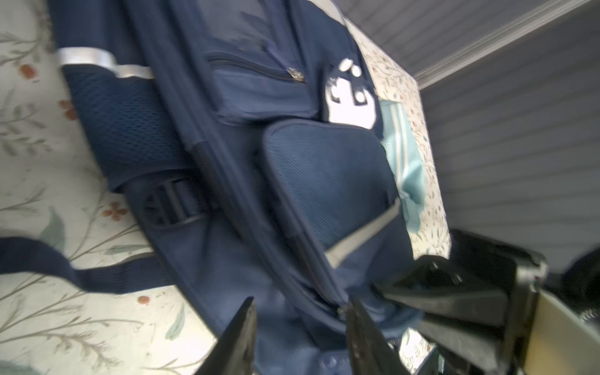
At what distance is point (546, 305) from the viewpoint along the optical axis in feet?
0.442

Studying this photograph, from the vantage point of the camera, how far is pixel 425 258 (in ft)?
0.613

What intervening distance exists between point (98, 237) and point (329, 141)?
0.640 ft

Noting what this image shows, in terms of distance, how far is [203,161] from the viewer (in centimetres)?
13.2

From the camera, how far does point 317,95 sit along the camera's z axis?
227mm

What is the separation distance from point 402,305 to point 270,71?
0.199 metres

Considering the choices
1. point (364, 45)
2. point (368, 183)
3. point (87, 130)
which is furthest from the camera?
point (364, 45)

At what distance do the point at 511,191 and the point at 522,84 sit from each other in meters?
0.278

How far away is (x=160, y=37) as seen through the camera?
138 millimetres

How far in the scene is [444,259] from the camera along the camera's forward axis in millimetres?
184

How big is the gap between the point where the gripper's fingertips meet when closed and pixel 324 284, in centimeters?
3.0

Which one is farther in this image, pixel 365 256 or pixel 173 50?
pixel 365 256

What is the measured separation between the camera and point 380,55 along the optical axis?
0.572 meters

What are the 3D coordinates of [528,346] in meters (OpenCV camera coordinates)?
(0.150, 0.098, 0.137)

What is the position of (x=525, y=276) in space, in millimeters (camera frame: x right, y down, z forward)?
(146, 54, 136)

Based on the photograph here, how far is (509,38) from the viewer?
1.961 ft

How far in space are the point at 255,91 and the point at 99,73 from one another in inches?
3.83

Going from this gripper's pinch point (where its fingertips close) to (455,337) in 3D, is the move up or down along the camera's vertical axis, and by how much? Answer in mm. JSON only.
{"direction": "down", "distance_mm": 43}

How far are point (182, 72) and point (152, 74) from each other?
2.2 centimetres

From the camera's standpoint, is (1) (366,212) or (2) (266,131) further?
(1) (366,212)

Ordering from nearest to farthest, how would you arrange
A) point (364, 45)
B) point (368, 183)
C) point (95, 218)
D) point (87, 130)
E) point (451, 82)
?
point (87, 130)
point (95, 218)
point (368, 183)
point (364, 45)
point (451, 82)

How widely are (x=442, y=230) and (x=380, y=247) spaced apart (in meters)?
0.566

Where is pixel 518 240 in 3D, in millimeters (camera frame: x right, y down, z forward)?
(602, 138, 576)

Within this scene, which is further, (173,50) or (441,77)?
(441,77)

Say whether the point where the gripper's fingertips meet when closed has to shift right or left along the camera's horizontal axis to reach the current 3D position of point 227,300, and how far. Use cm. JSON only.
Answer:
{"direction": "left", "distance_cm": 4.8}

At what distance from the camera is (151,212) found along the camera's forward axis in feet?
0.446

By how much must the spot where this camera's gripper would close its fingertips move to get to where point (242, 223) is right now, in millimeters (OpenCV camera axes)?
(-34, -30, 34)
